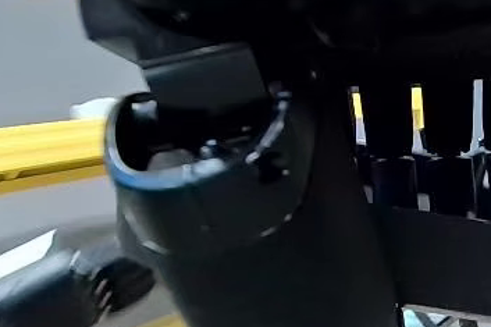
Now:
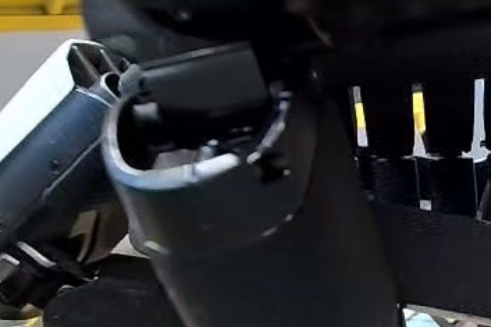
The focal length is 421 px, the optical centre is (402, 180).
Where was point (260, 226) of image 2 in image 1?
on the gripper
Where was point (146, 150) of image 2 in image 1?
on the gripper
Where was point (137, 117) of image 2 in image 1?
on the gripper
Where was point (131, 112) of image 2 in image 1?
on the gripper
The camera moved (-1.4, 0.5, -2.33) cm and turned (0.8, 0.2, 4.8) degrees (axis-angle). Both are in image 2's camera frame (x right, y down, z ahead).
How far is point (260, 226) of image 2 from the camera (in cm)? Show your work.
In image 1: it moves with the camera, so can't triangulate
Estimated depth ≈ 6.0 cm
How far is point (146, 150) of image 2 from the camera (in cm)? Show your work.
In image 1: it moves with the camera, so can't triangulate
Estimated depth ≈ 6.0 cm
